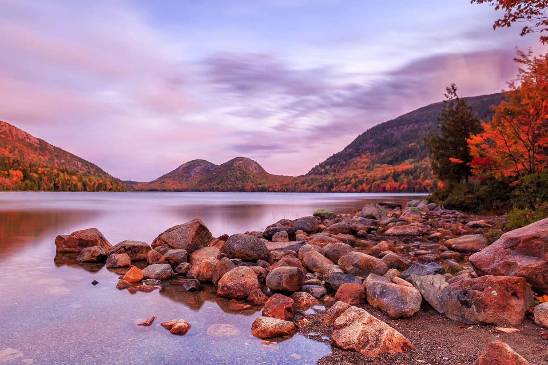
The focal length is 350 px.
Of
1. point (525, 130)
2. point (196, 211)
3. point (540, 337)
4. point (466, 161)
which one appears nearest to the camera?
point (540, 337)

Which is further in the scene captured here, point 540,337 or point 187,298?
point 187,298

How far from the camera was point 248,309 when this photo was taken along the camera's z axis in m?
9.95

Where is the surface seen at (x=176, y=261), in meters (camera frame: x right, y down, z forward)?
(-4.02, 3.07, 13.68)

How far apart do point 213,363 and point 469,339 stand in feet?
16.2

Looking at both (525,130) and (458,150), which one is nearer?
(525,130)

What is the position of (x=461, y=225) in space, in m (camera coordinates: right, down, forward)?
(10.74, 2.38, 24.10)

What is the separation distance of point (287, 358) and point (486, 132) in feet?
92.9

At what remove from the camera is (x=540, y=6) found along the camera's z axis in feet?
30.2

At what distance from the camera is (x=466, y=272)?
10.6 metres

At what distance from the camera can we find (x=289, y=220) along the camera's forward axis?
3119 centimetres

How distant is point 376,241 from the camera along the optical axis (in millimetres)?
21336

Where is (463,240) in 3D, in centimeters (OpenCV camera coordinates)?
(789, 235, 1763)

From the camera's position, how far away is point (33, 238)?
22.2m

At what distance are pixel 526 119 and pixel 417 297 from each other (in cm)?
2241

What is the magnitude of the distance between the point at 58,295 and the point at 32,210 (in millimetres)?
49524

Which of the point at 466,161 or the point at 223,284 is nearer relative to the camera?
the point at 223,284

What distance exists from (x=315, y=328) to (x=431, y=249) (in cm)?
1082

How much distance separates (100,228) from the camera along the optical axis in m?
29.7

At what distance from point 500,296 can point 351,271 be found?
4.75m

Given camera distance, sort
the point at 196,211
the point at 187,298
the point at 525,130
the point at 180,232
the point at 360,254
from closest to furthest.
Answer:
the point at 187,298 < the point at 360,254 < the point at 180,232 < the point at 525,130 < the point at 196,211

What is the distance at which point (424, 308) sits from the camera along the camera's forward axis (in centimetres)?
970

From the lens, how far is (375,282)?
1005cm
